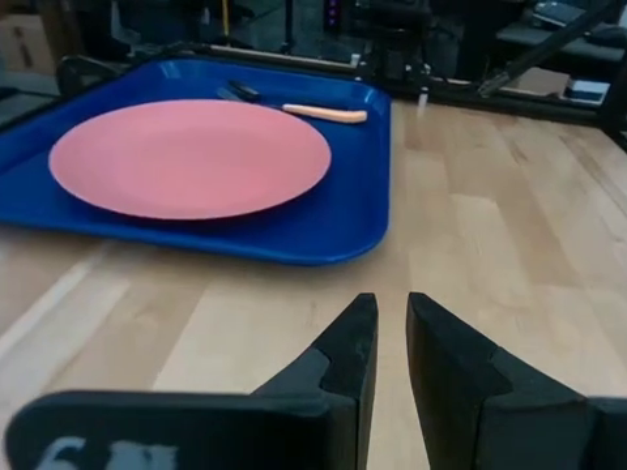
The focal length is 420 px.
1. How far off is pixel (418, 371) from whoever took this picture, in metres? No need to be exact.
0.09
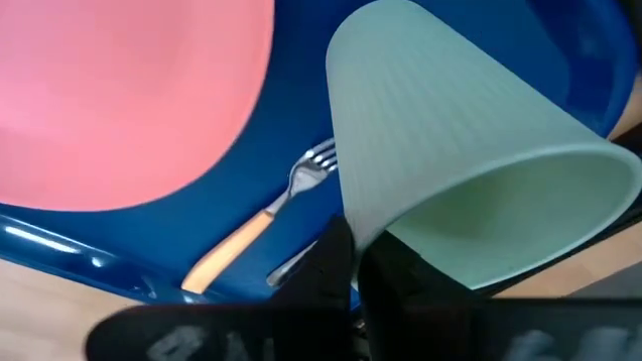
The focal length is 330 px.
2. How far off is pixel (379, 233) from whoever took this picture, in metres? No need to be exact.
0.08
